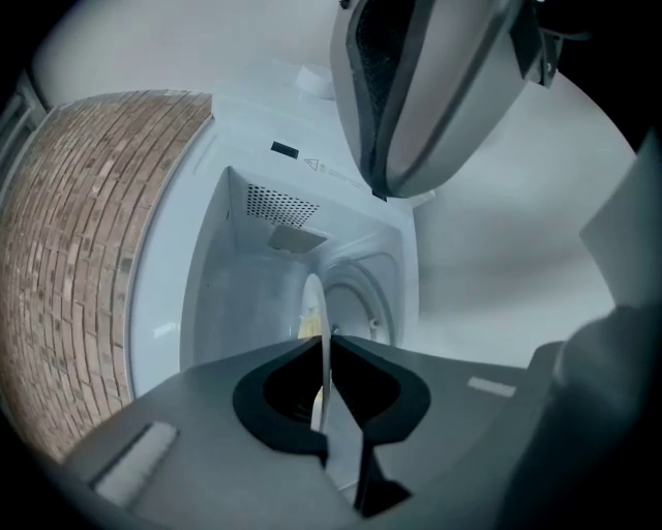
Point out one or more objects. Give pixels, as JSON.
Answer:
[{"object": "plate", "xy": [324, 342]}]

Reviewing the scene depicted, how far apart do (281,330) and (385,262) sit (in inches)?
11.73

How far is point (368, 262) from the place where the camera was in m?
0.189

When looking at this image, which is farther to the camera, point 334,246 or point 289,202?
point 334,246

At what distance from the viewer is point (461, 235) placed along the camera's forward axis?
0.138m

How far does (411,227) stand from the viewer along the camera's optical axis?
175 millimetres

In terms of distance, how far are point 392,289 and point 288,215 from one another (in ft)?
0.446

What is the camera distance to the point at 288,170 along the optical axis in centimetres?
10.8

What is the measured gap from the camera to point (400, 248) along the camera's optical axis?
16.2 cm

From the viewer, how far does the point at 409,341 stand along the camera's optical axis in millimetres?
145

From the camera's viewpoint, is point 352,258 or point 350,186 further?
point 352,258

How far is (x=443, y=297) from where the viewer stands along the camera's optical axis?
145mm

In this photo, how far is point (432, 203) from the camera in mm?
170

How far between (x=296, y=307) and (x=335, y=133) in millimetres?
355

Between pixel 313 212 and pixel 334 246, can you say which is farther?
pixel 334 246

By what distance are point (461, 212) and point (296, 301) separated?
1.194ft

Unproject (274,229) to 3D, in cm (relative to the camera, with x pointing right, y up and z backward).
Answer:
(-7.5, 4.4, -19.4)

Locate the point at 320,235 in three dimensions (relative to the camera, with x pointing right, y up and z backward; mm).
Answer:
(-16, 37, -206)
